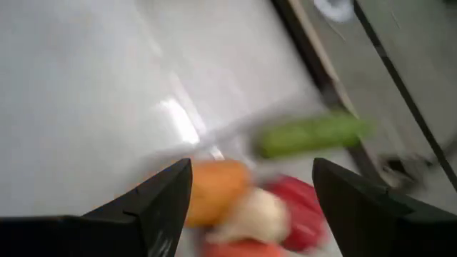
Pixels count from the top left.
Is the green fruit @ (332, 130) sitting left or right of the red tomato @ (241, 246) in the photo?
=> right
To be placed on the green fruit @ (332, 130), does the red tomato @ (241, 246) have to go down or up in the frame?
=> up
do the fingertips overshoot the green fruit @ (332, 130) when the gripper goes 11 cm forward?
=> no
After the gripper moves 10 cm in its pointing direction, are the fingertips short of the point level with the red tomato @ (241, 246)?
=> no
